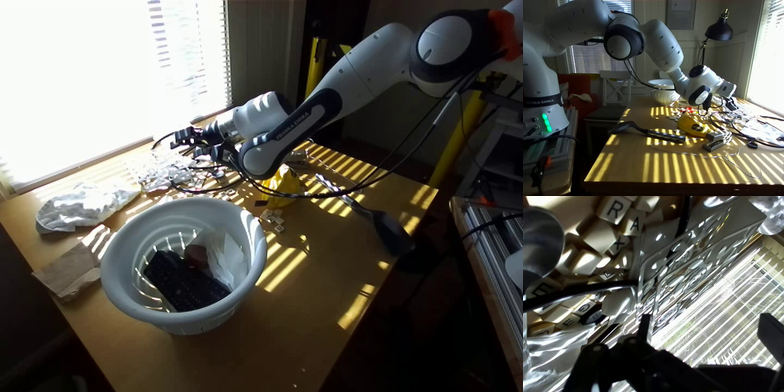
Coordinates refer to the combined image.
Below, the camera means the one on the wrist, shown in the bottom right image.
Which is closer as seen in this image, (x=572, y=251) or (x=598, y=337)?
(x=572, y=251)

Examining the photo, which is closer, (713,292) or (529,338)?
(529,338)

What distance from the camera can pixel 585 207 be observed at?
121 mm

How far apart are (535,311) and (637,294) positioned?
93 mm

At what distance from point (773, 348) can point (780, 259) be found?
1.667 ft

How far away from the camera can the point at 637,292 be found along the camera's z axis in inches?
8.30

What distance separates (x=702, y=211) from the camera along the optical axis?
0.644ft

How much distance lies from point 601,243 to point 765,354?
476mm

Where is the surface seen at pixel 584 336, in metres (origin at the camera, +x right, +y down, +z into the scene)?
(-0.073, 0.045, 0.220)

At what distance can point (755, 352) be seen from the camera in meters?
0.462

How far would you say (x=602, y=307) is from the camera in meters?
0.202

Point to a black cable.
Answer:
(561,295)

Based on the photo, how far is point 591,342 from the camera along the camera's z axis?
0.274m

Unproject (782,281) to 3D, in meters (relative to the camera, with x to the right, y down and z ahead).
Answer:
(0.352, -0.035, 0.521)

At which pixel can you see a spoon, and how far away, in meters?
[526, 245], 0.101 meters

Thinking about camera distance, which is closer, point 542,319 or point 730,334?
point 542,319

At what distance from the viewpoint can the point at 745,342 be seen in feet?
1.546

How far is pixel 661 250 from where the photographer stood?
17.7 cm

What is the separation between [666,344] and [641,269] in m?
0.328
